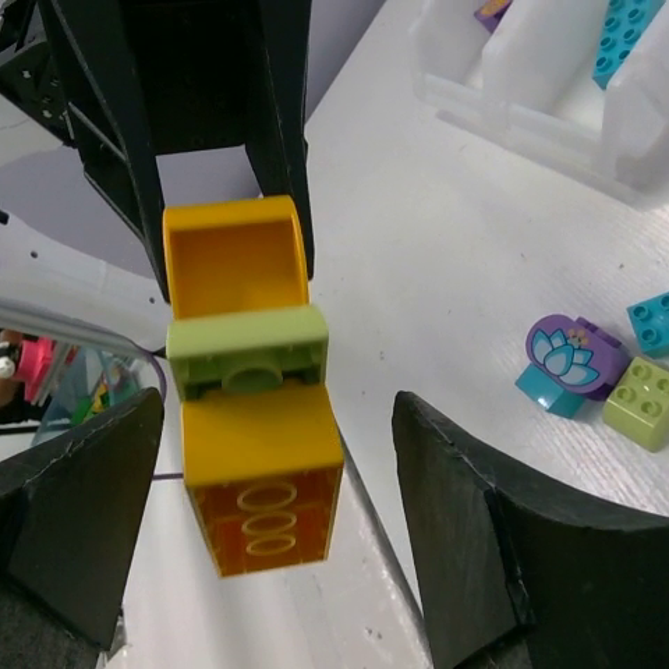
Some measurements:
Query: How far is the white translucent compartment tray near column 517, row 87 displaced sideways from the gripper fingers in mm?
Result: 177 mm to the right
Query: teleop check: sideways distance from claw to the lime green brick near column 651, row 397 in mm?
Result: 214 mm to the right
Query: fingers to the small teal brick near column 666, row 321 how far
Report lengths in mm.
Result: 288 mm
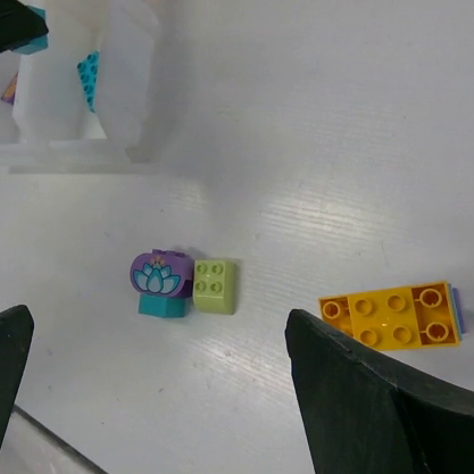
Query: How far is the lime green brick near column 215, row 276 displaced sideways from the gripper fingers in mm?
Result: 42 mm to the right
